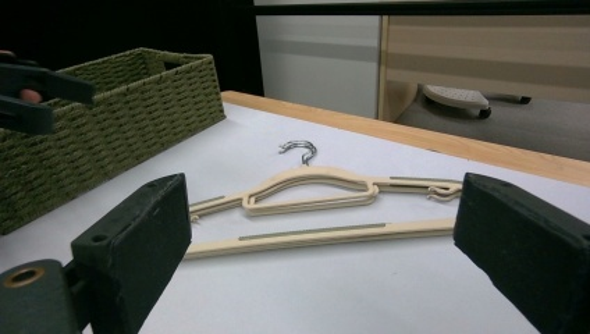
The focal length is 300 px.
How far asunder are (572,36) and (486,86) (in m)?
0.298

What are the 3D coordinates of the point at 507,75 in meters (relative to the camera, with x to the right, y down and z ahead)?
(0.857, -0.366, 1.208)

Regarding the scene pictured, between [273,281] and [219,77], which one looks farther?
[219,77]

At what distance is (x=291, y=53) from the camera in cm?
171.9

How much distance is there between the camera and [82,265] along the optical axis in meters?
0.061

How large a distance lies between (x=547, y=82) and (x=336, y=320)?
4.479ft

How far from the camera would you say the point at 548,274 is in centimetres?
6.7

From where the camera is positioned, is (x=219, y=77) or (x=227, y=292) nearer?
(x=227, y=292)

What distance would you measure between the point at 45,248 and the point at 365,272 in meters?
0.360

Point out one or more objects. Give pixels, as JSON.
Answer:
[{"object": "hanger", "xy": [313, 233]}]

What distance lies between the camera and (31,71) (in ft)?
0.909

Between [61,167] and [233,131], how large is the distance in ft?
0.844

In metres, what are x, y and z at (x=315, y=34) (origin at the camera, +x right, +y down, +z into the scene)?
(0.109, -0.695, 1.582)

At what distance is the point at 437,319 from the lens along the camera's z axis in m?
0.235

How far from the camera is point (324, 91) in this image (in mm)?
1723

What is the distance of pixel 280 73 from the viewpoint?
1830 mm

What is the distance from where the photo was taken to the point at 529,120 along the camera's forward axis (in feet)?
5.427
